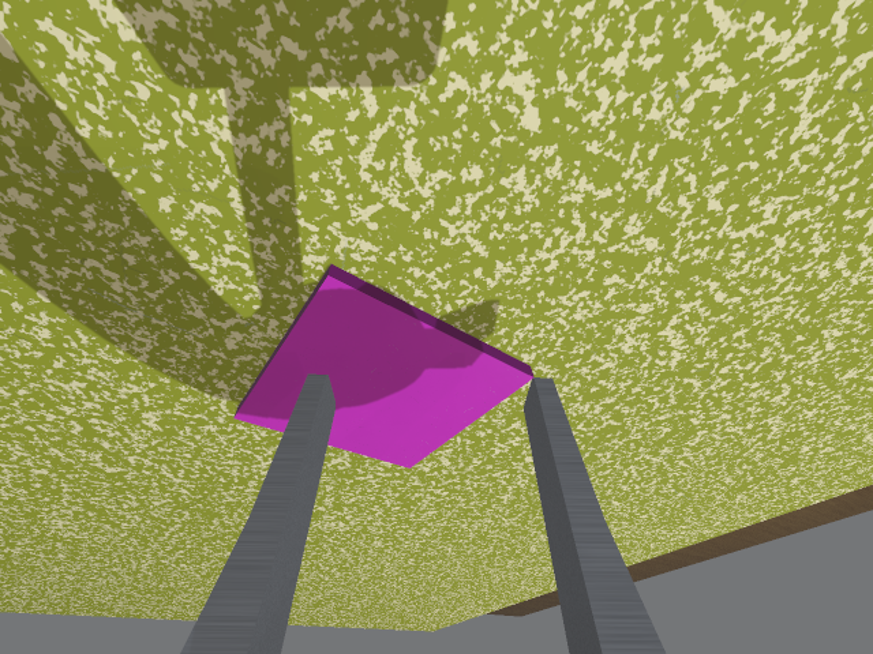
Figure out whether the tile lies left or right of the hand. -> left
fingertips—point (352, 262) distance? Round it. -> about 5 cm
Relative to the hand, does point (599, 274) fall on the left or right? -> right
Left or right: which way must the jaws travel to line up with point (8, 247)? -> left
